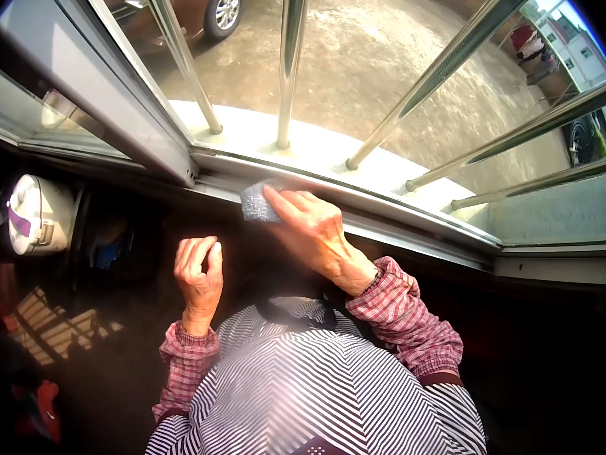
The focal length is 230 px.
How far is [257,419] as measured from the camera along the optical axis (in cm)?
16.1

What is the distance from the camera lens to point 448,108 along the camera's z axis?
1652mm

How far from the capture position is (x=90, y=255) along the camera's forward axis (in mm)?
676

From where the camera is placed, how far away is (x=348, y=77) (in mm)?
1563

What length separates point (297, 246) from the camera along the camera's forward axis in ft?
0.984

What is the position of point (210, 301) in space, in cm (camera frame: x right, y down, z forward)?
(-13.3, 10.8, 30.7)

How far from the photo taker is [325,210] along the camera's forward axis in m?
0.288

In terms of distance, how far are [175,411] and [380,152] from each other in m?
0.606

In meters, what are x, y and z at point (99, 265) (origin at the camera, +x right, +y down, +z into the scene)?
(-0.997, 0.191, 0.812)

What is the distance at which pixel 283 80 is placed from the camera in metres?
1.466

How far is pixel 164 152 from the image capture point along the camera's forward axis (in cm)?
23.4

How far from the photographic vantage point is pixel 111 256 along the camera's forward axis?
0.832m

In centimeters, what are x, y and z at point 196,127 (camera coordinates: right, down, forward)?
(-22.2, -21.0, 42.2)
